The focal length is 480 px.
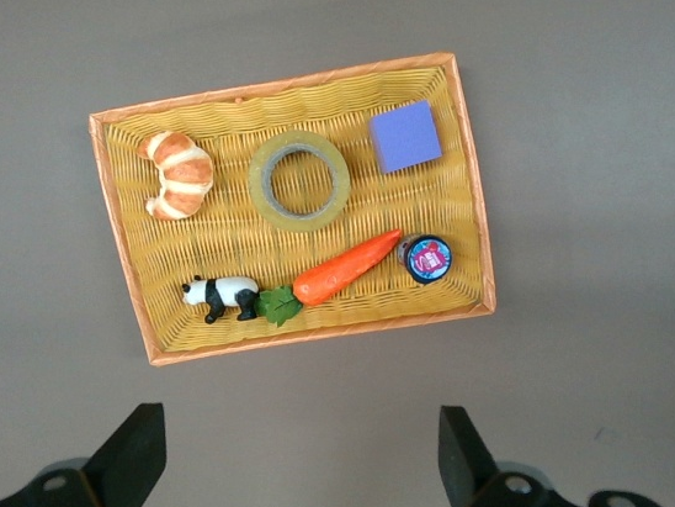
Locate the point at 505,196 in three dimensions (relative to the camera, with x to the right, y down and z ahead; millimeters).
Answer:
(202, -68, 576)

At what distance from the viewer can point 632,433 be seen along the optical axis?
611 millimetres

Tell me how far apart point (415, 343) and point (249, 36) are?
41.9 cm

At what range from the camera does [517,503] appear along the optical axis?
0.10 meters

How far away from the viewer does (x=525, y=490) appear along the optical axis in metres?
0.10

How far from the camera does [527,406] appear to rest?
60.7 centimetres

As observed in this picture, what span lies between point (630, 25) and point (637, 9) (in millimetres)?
19

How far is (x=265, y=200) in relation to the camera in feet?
1.72

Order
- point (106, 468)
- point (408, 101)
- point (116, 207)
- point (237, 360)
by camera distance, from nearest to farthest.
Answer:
point (106, 468), point (116, 207), point (408, 101), point (237, 360)

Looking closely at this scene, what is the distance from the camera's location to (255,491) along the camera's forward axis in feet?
2.04

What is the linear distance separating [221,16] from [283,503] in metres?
0.61

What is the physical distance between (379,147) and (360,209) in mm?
89

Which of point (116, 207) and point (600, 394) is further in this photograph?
point (600, 394)

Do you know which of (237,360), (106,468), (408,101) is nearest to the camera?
(106,468)

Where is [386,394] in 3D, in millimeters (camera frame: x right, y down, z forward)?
(61, 178, 605)

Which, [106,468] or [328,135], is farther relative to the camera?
[328,135]

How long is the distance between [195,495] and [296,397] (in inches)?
7.54

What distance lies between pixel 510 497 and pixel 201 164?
19.15 inches

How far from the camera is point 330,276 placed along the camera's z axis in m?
0.55

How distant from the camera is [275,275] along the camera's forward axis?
0.58 m

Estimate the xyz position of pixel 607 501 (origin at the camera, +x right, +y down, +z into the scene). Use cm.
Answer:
(5.6, 5.2, 9.9)

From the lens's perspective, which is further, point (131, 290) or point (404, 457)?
point (404, 457)

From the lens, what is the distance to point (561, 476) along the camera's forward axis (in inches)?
24.34
